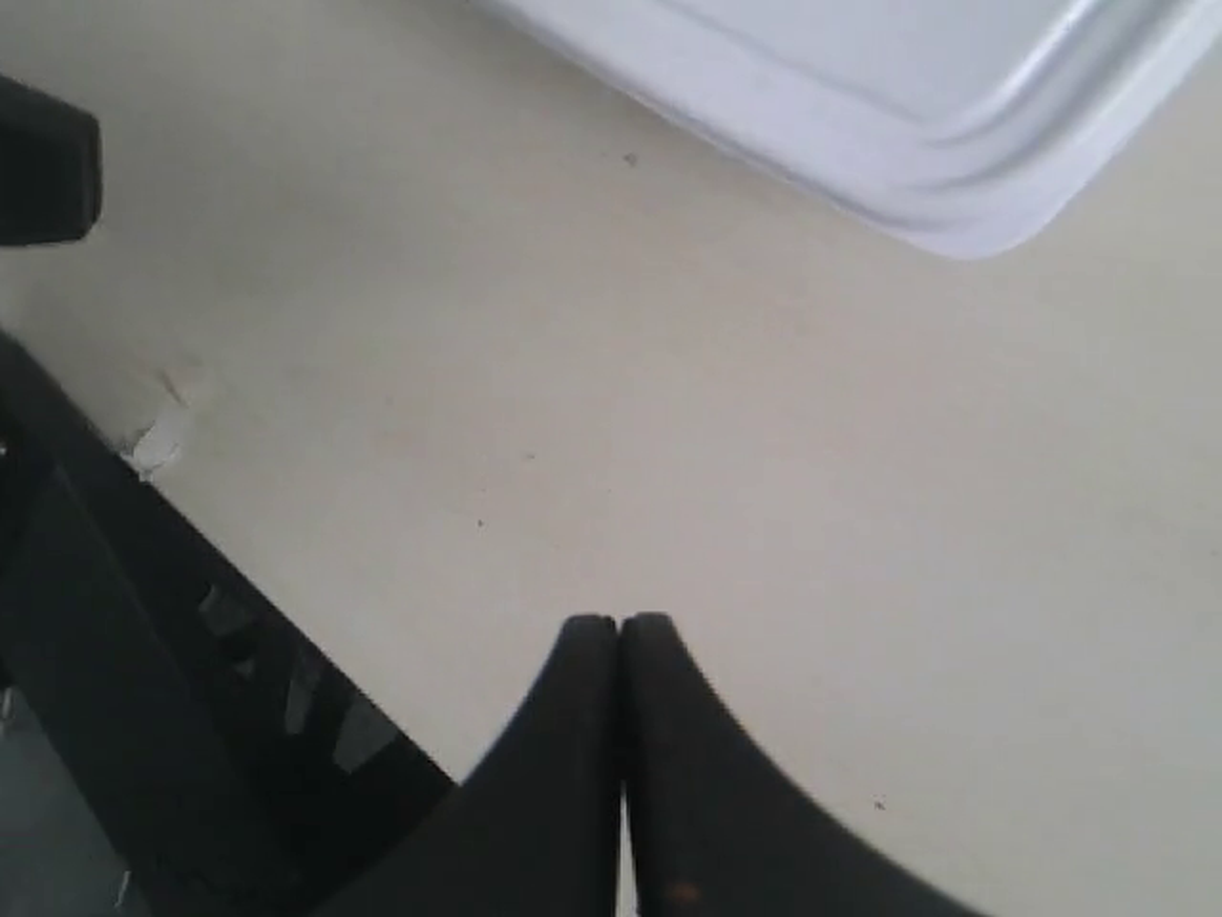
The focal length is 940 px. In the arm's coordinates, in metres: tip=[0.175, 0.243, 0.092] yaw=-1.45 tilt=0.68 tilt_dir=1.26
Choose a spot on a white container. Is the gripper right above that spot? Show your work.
White container: pixel (900, 98)
Spot straight below the gripper: (907, 539)
Gap right in the picture ≈ 0.009 m
Gap up in the picture ≈ 0.085 m
Picture right, in the arm's axes = (cos(yaw), sin(yaw)) = (cos(-1.45), sin(-1.45)) = (0.121, -0.993)
Picture up, in the arm's axes = (-sin(yaw), cos(yaw)) = (0.993, 0.121)
Move = gap right × picture right + gap up × picture up = 0.009 × (0.121, -0.993) + 0.085 × (0.993, 0.121) = (0.085, 0.001) m
Target = tip + move = (0.175, 0.243) + (0.085, 0.001) = (0.260, 0.244) m
Distance to move = √(0.085² + 0.001²) = 0.085 m
Lined up (within 0.02 m)? 0.085 ≥ 0.02, so no
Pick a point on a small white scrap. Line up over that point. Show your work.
Small white scrap: pixel (157, 442)
Spot straight below the gripper: (907, 539)
Gap right in the picture ≈ -0.307 m
Gap up in the picture ≈ -0.003 m
Picture right, in the arm's axes = (cos(yaw), sin(yaw)) = (cos(-1.45), sin(-1.45)) = (0.121, -0.993)
Picture up, in the arm's axes = (-sin(yaw), cos(yaw)) = (0.993, 0.121)
Move = gap right × picture right + gap up × picture up = -0.307 × (0.121, -0.993) + (-0.003) × (0.993, 0.121) = (-0.040, 0.304) m
Target = tip + move = (0.175, 0.243) + (-0.040, 0.304) = (0.135, 0.547) m
Distance to move = √((-0.040)² + 0.304²) = 0.307 m
Lined up before the move (within 0.02 m)? 0.307 ≥ 0.02, so no
